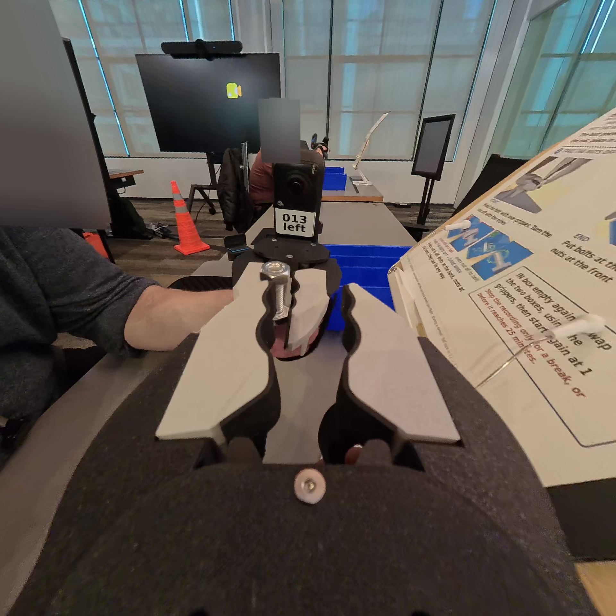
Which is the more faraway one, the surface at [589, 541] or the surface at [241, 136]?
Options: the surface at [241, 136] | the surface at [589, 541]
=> the surface at [241, 136]
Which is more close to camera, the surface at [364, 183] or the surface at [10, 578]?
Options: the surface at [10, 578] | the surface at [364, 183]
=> the surface at [10, 578]
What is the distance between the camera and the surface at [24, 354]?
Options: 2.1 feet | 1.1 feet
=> 1.1 feet
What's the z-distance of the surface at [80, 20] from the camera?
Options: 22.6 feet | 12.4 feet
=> 12.4 feet
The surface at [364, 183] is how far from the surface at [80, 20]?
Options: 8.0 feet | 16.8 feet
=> 16.8 feet
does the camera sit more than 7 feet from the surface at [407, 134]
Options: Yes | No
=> Yes
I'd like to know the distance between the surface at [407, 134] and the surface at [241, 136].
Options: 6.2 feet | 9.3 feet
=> 9.3 feet
